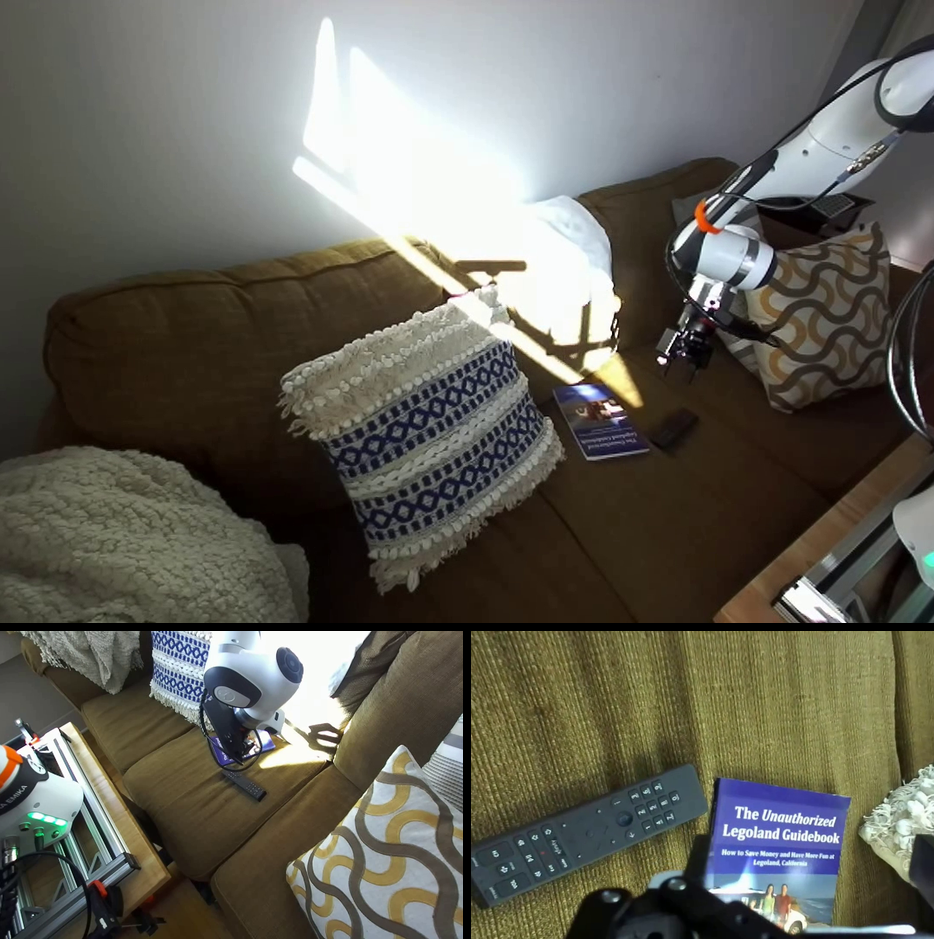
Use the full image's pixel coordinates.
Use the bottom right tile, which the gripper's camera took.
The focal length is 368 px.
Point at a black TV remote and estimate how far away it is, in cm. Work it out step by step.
Position in the image: (582, 837)
Edges: (572, 809), (591, 862)
Span in the image = √((591 − 572)² + (862 − 809)²) = 56 px
Actual span ≈ 4.3 cm
Depth = focal length × actual span ÷ span in the image = 368 × 4.3 ÷ 56 = 28.3 cm
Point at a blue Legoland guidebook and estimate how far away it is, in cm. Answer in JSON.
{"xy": [776, 855], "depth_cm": 36.5}
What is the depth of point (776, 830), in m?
0.36
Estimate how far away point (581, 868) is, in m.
0.29
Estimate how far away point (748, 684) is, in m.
0.34
